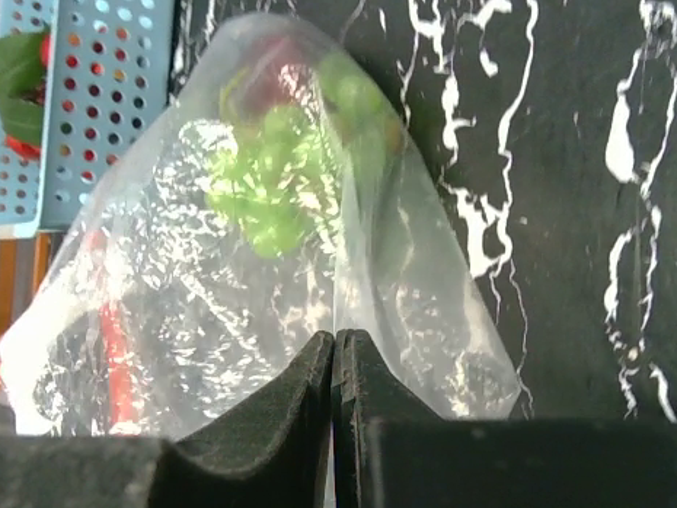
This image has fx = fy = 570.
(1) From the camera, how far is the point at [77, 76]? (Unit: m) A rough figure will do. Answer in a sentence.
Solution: The image puts the point at [77, 76] at a depth of 0.39m.
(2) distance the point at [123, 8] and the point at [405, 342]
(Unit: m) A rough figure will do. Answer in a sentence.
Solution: distance from the point at [123, 8] to the point at [405, 342] is roughly 0.35m
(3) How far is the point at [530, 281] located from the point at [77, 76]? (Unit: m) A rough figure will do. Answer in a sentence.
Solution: The point at [530, 281] and the point at [77, 76] are 0.33m apart.
